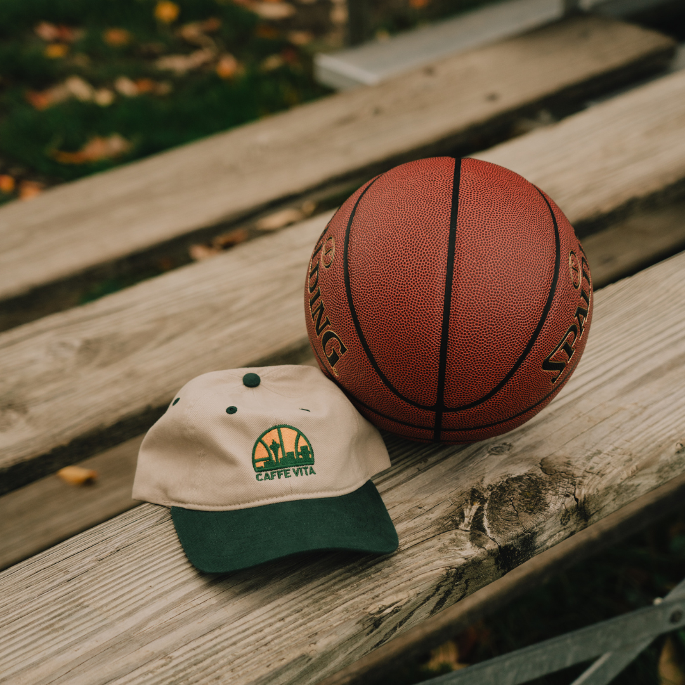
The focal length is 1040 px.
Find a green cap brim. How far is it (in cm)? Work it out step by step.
Position in the image: (284, 529)
Endpoints: (181, 541), (389, 519)
Size in pixels = √((389 - 181)² + (541 - 519)²) = 209 px
Actual size ≈ 16.2 cm
Distance = focal length × actual size / size in pixels = 1040 × 16.2 / 209 = 80.6 cm
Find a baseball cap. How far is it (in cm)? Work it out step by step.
Position in the image: (264, 468)
Endpoints: (141, 450), (373, 484)
Size in pixels = √((373 - 141)² + (484 - 450)²) = 234 px
Actual size ≈ 18.8 cm
Distance = focal length × actual size / size in pixels = 1040 × 18.8 / 234 = 83.6 cm
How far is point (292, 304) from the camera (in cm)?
108.6
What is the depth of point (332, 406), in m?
0.858
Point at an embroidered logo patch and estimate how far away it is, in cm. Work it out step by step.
Position in the image: (282, 453)
Endpoints: (252, 455), (313, 452)
Size in pixels = √((313 - 252)² + (455 - 452)²) = 61 px
Actual size ≈ 4.8 cm
Distance = focal length × actual size / size in pixels = 1040 × 4.8 / 61 = 81.8 cm
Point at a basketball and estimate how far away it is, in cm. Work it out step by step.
Position in the image: (448, 300)
Endpoints: (309, 270), (588, 330)
Size in pixels = √((588 - 309)² + (330 - 270)²) = 285 px
Actual size ≈ 22.7 cm
Distance = focal length × actual size / size in pixels = 1040 × 22.7 / 285 = 82.8 cm
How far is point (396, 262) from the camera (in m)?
0.811
